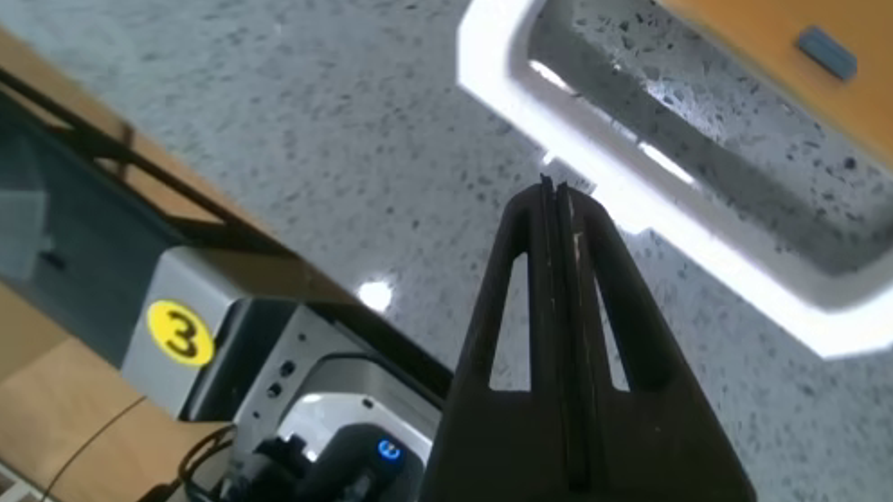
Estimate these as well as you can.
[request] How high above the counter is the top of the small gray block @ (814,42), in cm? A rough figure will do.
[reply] 4 centimeters
